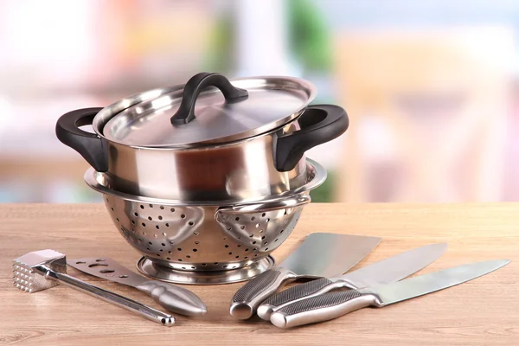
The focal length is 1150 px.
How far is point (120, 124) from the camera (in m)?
1.21
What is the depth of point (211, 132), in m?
1.13
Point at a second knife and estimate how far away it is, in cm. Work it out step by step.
Position in the image: (358, 278)
Edges: (258, 309), (445, 250)
Size in pixels = √((445 - 258)² + (309 - 250)²) = 196 px
Real size ≈ 20.5 cm
Distance = focal length × real size / size in pixels = 1150 × 20.5 / 196 = 120.3 cm
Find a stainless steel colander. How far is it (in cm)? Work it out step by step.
Position in the image: (206, 230)
Edges: (119, 232), (294, 227)
Size in pixels = √((294 - 119)² + (232 - 227)²) = 175 px
Real size ≈ 17.7 cm
Distance = focal length × real size / size in pixels = 1150 × 17.7 / 175 = 116.3 cm
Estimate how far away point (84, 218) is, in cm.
146.1
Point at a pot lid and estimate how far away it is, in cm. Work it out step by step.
Position in the image: (206, 111)
Edges: (95, 126), (313, 95)
Size in pixels = √((313 - 95)² + (126 - 95)²) = 220 px
Real size ≈ 22.8 cm
Distance = focal length × real size / size in pixels = 1150 × 22.8 / 220 = 119.2 cm
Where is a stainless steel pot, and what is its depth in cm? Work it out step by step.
Position in the image: (209, 138)
Edges: (61, 141), (347, 125)
Size in pixels = √((347 - 61)² + (141 - 125)²) = 286 px
Real size ≈ 28.6 cm
Distance = focal length × real size / size in pixels = 1150 × 28.6 / 286 = 115.0 cm
